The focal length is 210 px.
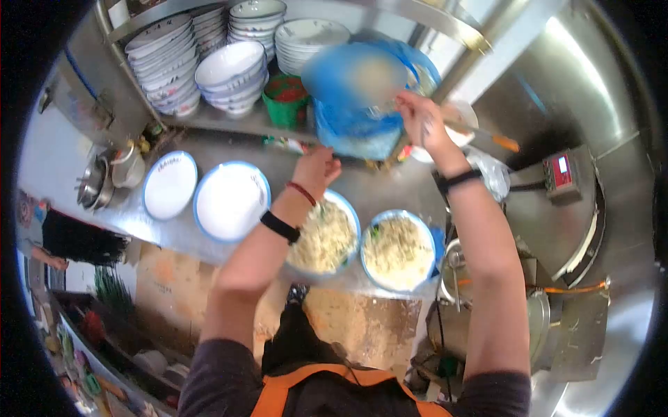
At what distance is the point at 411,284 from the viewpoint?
58.8 cm

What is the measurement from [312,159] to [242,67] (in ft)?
1.21

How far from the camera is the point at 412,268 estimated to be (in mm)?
587

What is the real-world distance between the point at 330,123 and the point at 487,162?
902mm

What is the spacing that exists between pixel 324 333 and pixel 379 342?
1.315 feet

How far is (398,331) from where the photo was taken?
4.393 feet

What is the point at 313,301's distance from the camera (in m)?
1.29

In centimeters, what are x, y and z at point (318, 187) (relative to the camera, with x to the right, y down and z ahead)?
(-4.2, -5.3, 37.8)

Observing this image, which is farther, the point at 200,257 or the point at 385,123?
the point at 200,257

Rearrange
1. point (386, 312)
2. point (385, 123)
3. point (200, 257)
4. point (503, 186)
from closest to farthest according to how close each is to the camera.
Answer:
point (385, 123) → point (200, 257) → point (503, 186) → point (386, 312)

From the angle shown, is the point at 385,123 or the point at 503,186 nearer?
the point at 385,123

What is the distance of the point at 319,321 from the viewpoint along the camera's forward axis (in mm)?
1266

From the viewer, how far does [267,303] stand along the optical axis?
1223 mm

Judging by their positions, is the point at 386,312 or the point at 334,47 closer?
the point at 334,47

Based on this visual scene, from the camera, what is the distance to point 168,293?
41.82 inches

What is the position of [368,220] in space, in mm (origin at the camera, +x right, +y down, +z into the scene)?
(83, 11, 668)

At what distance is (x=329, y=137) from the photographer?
0.51 metres

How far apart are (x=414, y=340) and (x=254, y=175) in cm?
150.8

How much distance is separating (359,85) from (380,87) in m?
0.05

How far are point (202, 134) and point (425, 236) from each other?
2.800ft

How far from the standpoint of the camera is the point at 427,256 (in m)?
0.60

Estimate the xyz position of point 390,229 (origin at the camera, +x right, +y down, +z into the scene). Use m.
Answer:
(0.141, 0.037, 0.609)

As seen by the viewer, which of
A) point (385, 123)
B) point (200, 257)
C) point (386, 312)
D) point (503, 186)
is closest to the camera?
point (385, 123)
